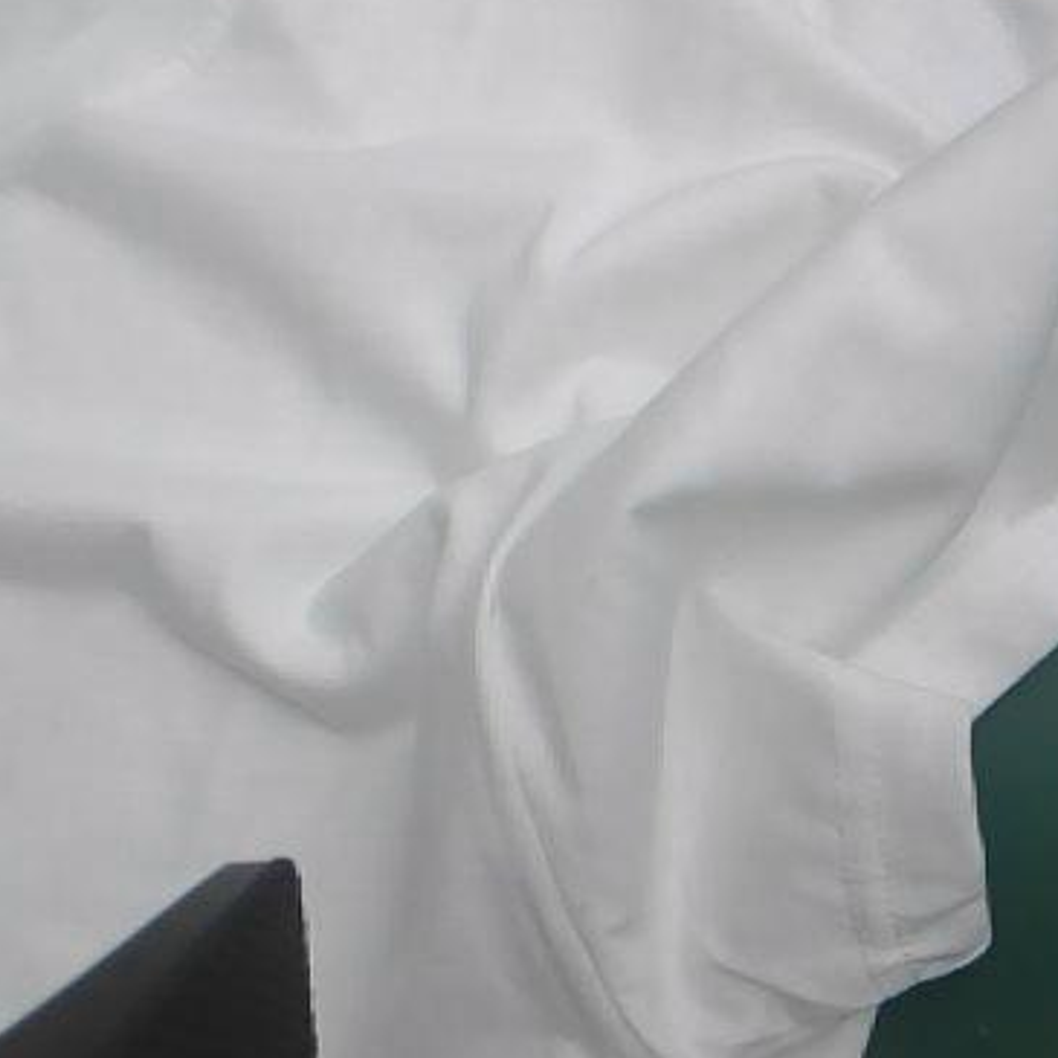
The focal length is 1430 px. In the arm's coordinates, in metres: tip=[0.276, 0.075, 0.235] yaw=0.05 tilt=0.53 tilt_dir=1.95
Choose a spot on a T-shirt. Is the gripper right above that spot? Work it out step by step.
T-shirt: pixel (613, 592)
Spot straight below the gripper: (804, 876)
Error right in the image ~ -0.030 m
Error up in the image ~ 0.045 m
Image right, in the arm's axes = (cos(yaw), sin(yaw)) = (cos(0.05), sin(0.05)) = (0.999, 0.050)
Image up, in the arm's axes = (-sin(yaw), cos(yaw)) = (-0.050, 0.999)
Move = error right * image right + error up * image up = -0.030 * (0.999, 0.050) + 0.045 * (-0.050, 0.999) = (-0.032, 0.043) m
Target = tip + move = (0.276, 0.075) + (-0.032, 0.043) = (0.244, 0.118) m
Distance to move = sqrt((-0.032)**2 + 0.043**2) = 0.054 m
Lined up (within 0.02 m)? 0.054 >= 0.02, so no
